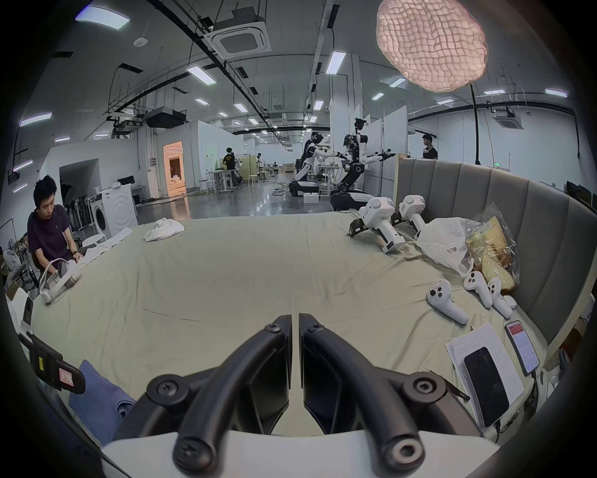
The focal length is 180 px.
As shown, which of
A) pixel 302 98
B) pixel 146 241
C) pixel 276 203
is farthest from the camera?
pixel 302 98

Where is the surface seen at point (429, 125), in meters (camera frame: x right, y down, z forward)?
(5.946, -5.173, 5.444)

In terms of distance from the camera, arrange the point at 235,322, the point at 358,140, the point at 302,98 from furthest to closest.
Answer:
the point at 302,98, the point at 358,140, the point at 235,322

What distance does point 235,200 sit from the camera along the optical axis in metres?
4.067

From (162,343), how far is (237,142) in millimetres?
7772

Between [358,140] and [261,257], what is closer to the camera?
[261,257]

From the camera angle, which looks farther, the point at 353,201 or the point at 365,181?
the point at 365,181

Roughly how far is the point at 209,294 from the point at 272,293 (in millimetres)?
162

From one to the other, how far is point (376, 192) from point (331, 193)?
1.271 meters

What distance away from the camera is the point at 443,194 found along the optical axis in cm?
58.4

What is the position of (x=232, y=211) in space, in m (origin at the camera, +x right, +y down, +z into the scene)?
(-1.257, -0.539, 3.182)

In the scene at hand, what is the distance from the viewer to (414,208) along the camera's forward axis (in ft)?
2.210

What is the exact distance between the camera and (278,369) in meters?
0.070

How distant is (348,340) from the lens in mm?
281

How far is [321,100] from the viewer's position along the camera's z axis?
5.152 meters

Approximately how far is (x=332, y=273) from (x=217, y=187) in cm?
625.2

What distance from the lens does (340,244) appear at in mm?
644

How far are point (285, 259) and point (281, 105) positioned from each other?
318.20 inches

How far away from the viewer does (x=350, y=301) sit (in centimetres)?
37.6

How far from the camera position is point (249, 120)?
6.220m

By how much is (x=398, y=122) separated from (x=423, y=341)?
303.8cm

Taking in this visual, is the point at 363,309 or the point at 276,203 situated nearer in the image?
the point at 363,309

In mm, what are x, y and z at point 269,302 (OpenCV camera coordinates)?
(-67, 141, 379)
